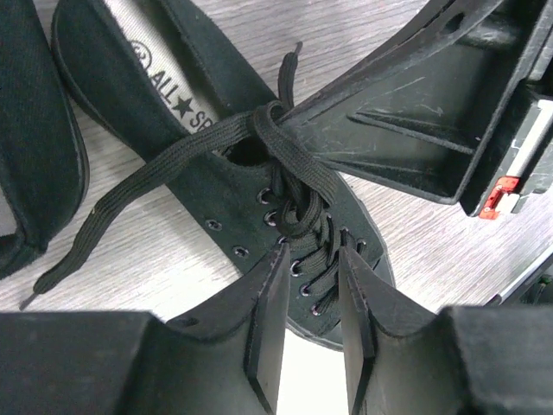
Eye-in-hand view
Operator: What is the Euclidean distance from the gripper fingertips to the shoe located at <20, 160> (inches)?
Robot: 4.1 inches.
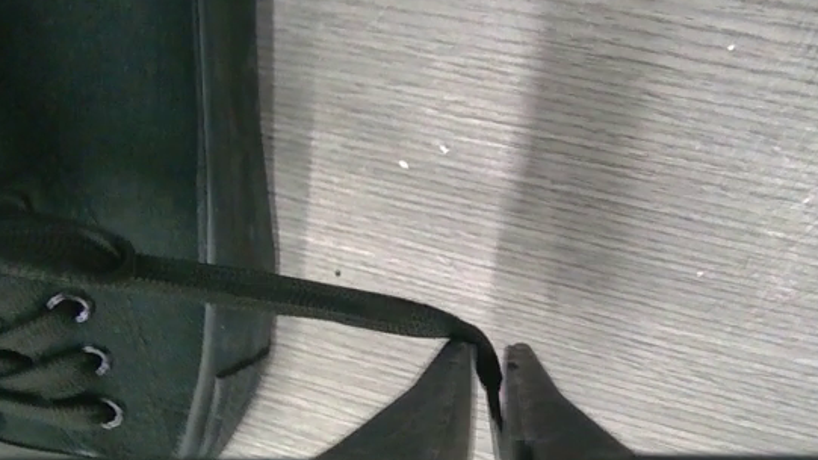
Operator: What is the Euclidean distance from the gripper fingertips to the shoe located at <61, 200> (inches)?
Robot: 3.8 inches.
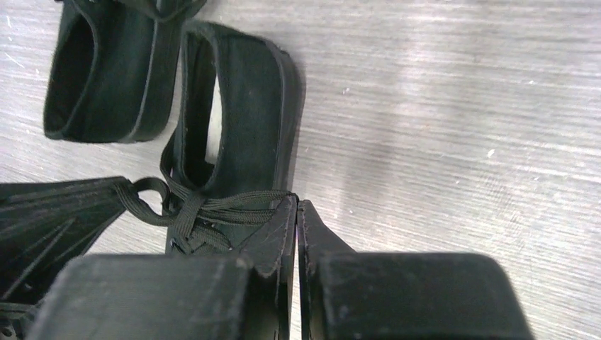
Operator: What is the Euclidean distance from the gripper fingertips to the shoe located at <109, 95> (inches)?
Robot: 6.7 inches.
